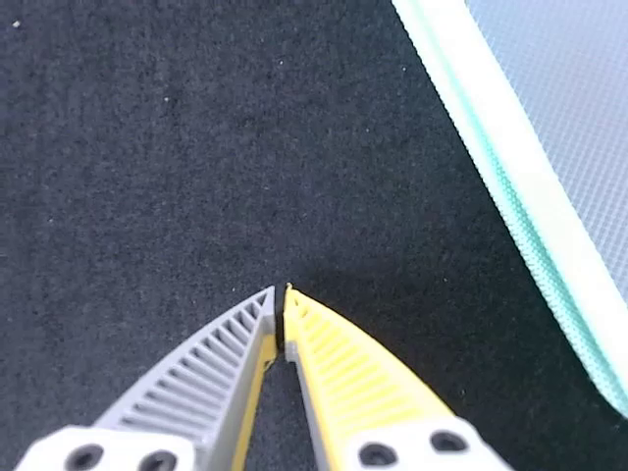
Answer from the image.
The camera sees the spot at (128, 298) at a depth of 14.4cm.
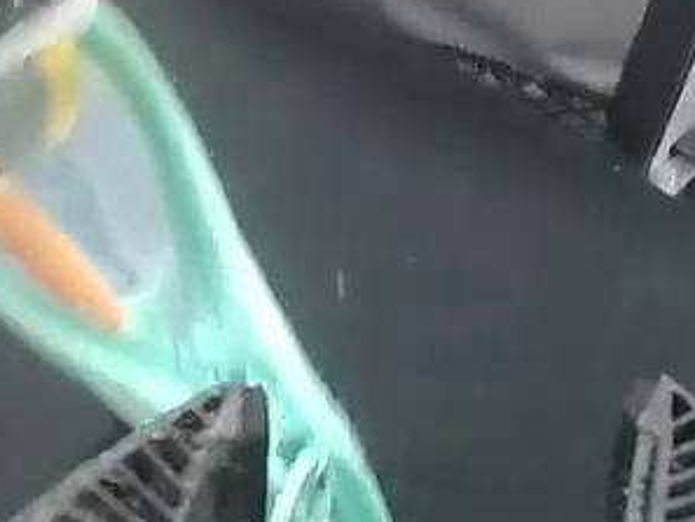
The camera sees the spot at (551, 275) at a depth of 43.4cm.
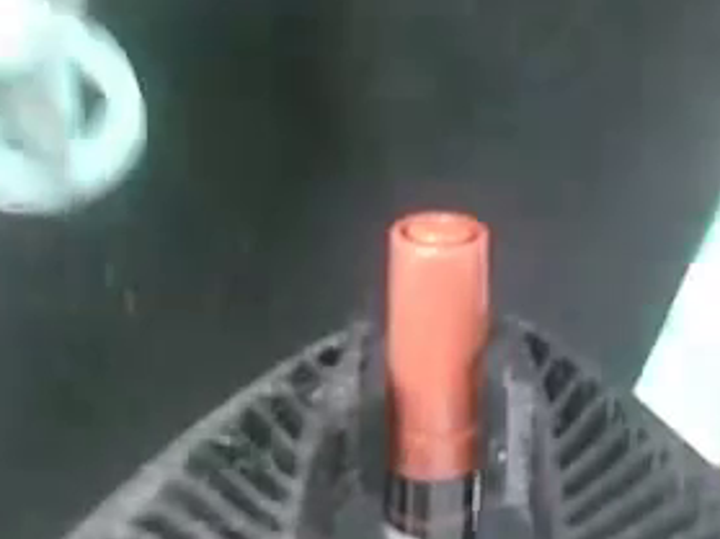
The camera sees the spot at (419, 444) at a depth of 12.8cm.
